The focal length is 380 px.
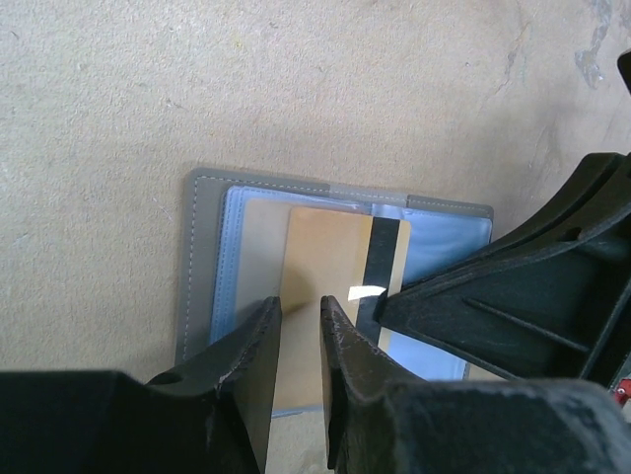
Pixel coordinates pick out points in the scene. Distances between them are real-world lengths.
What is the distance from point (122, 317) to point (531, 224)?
0.170m

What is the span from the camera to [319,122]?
6.36 inches

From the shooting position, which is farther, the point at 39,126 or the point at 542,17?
the point at 542,17

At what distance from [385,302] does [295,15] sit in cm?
12.5

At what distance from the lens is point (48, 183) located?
118mm

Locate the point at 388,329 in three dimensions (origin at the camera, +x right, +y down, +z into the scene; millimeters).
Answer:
(30, 39, 170)

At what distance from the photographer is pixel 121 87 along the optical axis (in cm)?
12.4

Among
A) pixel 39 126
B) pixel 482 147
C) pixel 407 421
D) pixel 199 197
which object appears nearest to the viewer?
pixel 407 421

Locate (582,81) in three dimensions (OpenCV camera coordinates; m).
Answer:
(0.175, -0.106, 0.253)

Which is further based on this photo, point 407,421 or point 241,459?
point 241,459

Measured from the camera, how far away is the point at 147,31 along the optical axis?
125 mm

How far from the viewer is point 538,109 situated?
0.233 m

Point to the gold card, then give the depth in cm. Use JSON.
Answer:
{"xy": [330, 246], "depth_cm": 16.1}

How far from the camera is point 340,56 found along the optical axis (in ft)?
0.531

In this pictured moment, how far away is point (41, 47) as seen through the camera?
0.370ft

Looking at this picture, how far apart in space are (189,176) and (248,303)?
0.175 feet

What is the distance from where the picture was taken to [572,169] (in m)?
0.262

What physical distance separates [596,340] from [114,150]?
185 mm
